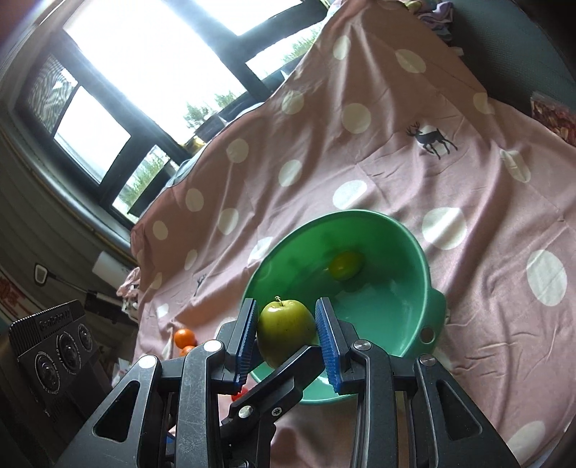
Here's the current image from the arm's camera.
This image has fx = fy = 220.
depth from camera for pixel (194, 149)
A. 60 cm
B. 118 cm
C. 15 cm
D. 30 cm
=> B
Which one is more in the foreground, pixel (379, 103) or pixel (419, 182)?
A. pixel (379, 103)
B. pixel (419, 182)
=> B
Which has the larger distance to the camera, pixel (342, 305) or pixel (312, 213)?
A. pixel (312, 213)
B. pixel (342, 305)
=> A
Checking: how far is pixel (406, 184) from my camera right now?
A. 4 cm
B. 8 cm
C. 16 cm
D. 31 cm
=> D
